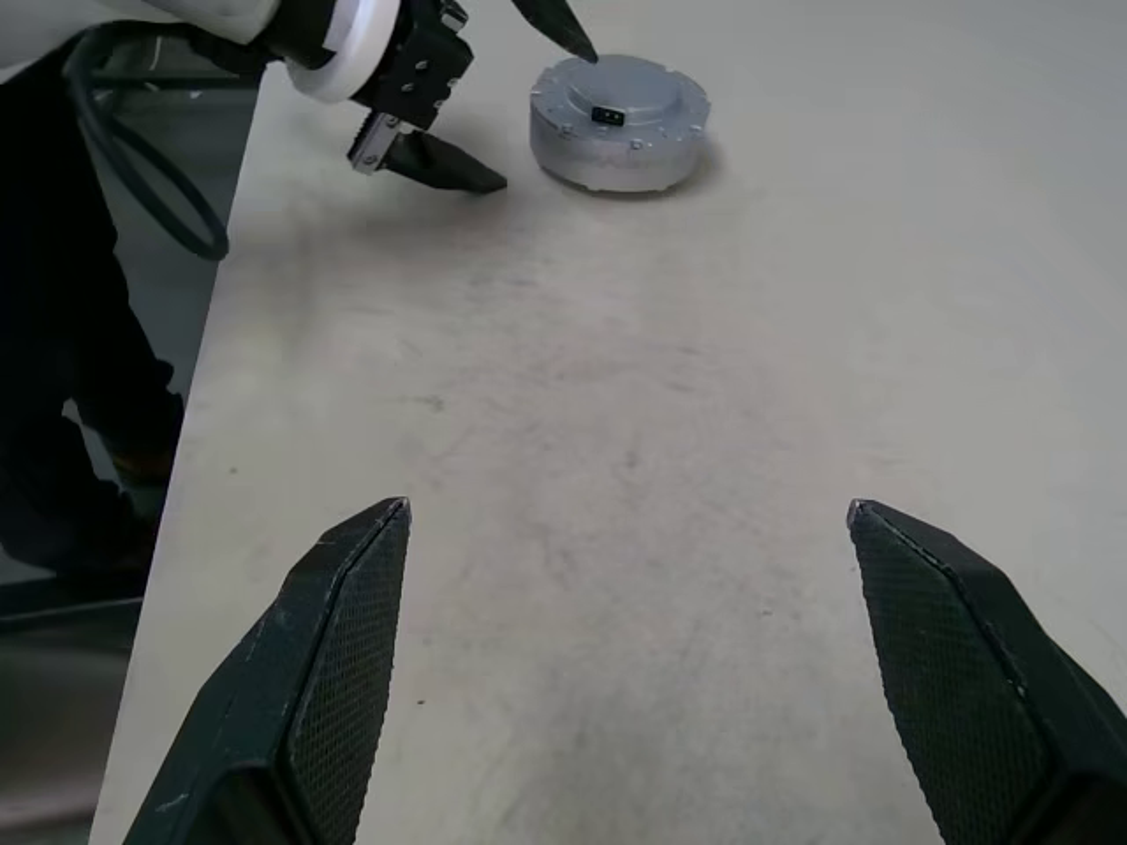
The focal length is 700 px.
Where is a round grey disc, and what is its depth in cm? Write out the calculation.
Pixel: (620, 122)
Opposite edges: (532, 123), (705, 123)
Size in pixels = 705 - 532 = 173 px
Physical size ~ 8.4 cm
Depth = focal length * physical size / size in pixels = 700 * 8.4 / 173 = 34.0 cm
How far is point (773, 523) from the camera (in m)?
0.237
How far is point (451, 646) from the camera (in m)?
0.203
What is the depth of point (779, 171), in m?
0.380
